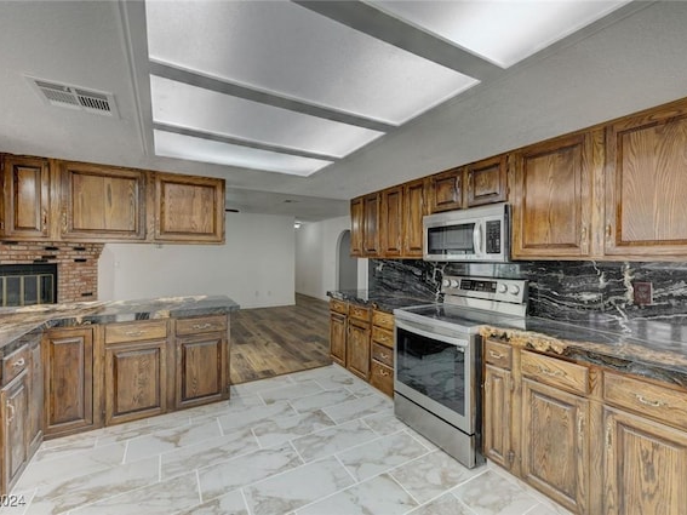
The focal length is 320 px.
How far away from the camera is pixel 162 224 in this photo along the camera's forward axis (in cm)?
319

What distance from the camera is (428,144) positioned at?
2319 millimetres

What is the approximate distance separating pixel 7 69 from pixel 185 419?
259 centimetres

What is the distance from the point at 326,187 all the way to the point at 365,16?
2.74 meters

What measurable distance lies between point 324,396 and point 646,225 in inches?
111

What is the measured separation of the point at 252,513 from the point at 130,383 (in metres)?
1.62

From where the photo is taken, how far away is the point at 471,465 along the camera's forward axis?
2.13 metres

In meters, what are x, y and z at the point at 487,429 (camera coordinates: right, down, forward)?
(0.96, 1.15, 2.13)

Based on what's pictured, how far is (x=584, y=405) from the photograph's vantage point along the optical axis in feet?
5.48

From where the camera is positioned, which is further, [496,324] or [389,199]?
[389,199]

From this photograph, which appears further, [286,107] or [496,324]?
[496,324]

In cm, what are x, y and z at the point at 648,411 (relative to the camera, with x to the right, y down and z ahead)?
(139, 70, 145)

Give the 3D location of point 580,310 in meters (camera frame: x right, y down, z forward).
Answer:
(1.64, 0.37, 2.21)

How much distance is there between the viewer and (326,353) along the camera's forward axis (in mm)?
4559

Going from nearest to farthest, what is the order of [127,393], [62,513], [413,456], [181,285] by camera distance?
[62,513], [413,456], [127,393], [181,285]

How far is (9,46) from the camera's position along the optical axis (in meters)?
1.25

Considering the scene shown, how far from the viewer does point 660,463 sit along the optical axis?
1422 millimetres

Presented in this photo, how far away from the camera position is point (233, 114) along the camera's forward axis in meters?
2.03

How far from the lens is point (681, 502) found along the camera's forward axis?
4.49 ft

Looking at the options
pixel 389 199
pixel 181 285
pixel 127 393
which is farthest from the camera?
pixel 181 285

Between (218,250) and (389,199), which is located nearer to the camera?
(389,199)

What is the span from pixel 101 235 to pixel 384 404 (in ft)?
10.1

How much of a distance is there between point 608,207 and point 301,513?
2.49 m
